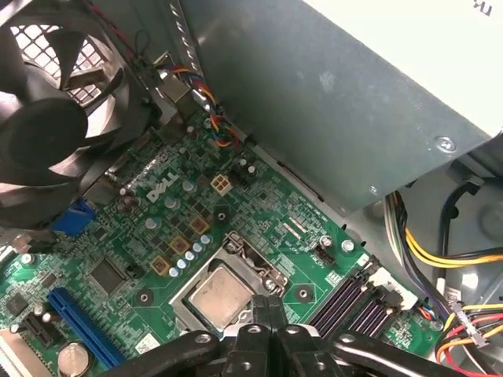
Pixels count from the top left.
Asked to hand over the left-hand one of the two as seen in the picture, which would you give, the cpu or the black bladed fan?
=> the black bladed fan
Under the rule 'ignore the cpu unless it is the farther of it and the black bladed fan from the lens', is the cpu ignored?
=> no
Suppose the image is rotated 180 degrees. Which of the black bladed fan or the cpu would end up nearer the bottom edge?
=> the black bladed fan
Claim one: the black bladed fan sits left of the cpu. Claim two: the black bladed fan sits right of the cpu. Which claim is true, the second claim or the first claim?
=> the first claim
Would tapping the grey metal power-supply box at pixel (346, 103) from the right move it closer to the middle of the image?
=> yes
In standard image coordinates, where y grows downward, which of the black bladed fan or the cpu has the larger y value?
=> the cpu
